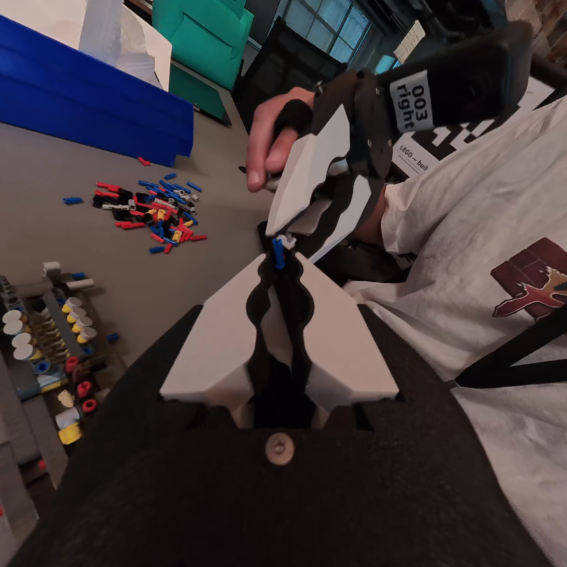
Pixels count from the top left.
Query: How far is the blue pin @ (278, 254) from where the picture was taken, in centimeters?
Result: I'd estimate 13.2 cm.
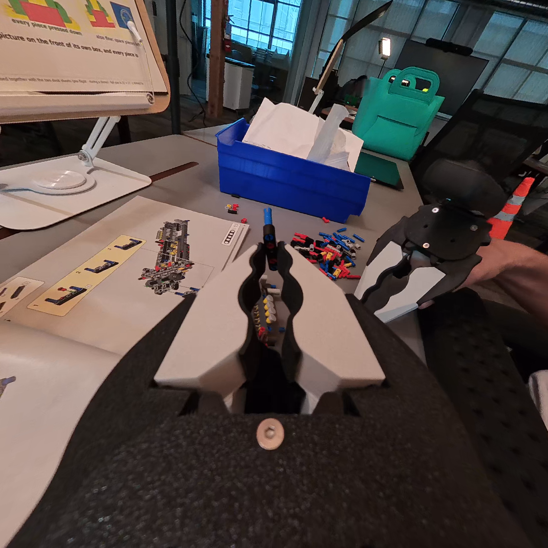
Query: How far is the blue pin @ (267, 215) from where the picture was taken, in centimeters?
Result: I'd estimate 14.0 cm.
